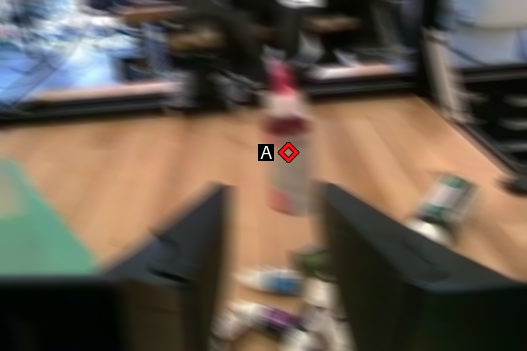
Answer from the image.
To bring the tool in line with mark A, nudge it right.
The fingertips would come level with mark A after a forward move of 7.0 inches.
